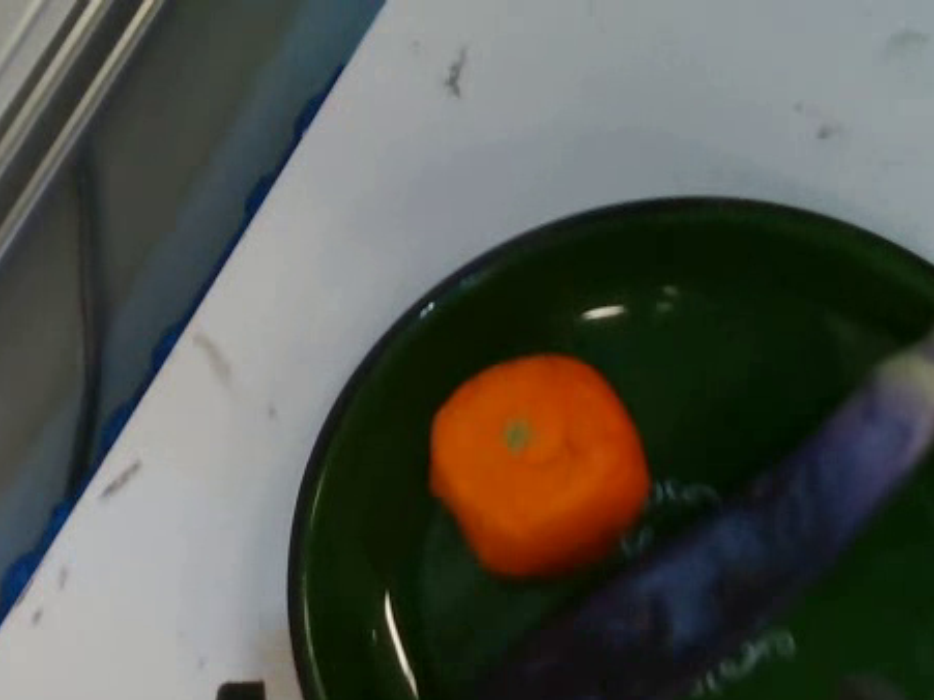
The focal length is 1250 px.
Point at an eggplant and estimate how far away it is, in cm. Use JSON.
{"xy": [682, 601], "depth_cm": 34.3}
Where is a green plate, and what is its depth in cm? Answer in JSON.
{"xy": [763, 311], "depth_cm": 38.4}
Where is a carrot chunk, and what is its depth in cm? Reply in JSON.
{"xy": [539, 460], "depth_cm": 35.0}
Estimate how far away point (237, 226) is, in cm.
79.2
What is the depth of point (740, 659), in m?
0.362
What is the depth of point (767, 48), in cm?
41.4
